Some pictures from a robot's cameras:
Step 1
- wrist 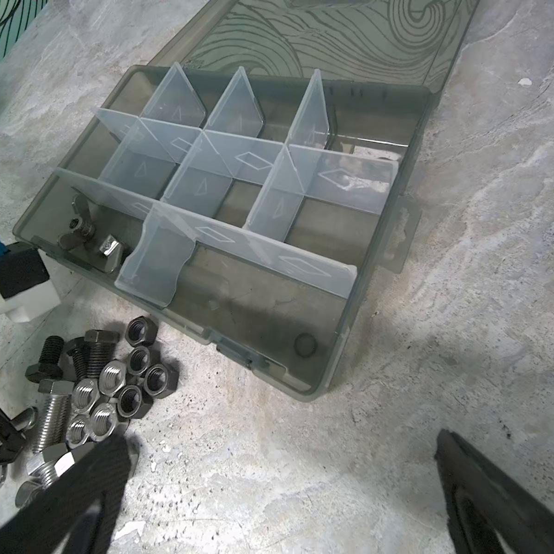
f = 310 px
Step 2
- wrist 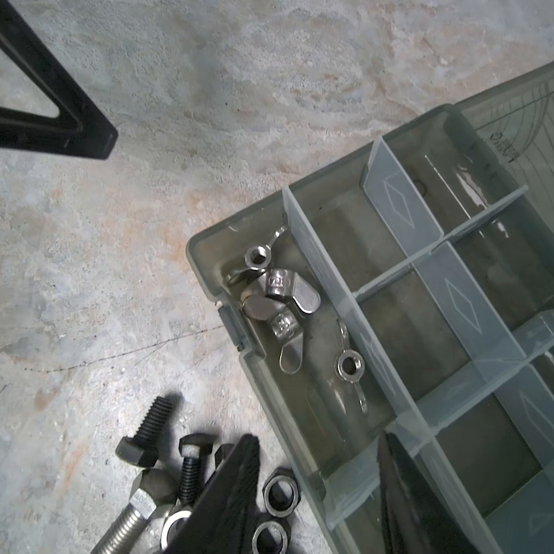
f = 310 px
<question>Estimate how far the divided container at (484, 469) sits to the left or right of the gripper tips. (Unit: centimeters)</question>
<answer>Probably 10.8 centimetres to the right.</answer>
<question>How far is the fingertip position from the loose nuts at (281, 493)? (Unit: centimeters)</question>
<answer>12.4 centimetres.</answer>
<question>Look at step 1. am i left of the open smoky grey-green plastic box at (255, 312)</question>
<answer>no</answer>
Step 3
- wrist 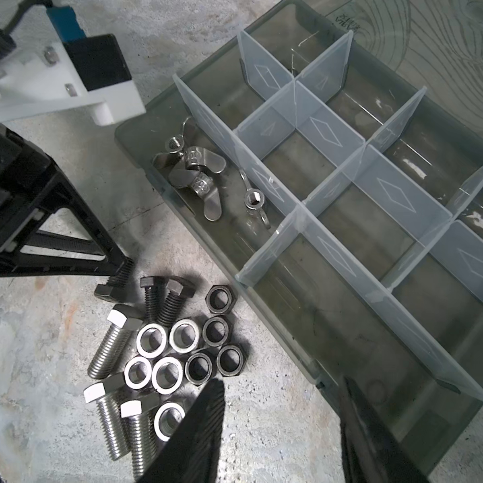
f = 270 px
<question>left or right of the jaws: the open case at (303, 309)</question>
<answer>Right, that's it.</answer>
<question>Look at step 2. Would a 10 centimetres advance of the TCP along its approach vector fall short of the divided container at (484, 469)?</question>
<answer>no</answer>
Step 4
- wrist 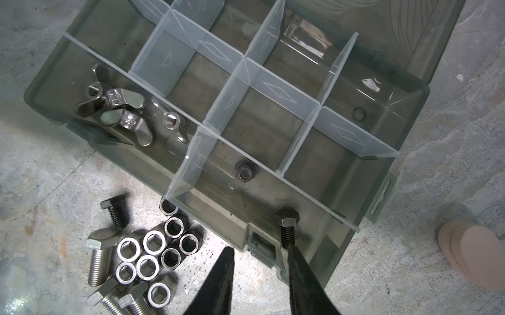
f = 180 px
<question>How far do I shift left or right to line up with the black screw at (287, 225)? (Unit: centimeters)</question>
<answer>Should be 2.8 centimetres to the right.</answer>
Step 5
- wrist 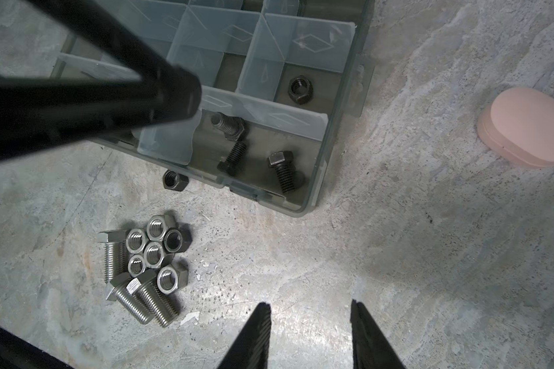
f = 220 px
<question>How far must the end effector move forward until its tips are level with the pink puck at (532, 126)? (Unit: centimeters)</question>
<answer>I'd say 8.9 centimetres.</answer>
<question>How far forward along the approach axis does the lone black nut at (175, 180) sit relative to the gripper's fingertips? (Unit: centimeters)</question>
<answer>Something like 14.8 centimetres.</answer>
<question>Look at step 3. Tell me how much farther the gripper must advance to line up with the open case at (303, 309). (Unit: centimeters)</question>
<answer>Approximately 10.6 centimetres.</answer>
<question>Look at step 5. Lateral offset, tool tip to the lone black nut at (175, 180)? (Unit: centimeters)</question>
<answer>My estimate is 13.4 centimetres to the left.</answer>
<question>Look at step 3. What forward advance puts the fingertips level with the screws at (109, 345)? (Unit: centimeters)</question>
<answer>Approximately 8.6 centimetres.</answer>
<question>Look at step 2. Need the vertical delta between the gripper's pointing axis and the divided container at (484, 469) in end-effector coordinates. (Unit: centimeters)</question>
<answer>Looks like 10.4 centimetres down.</answer>
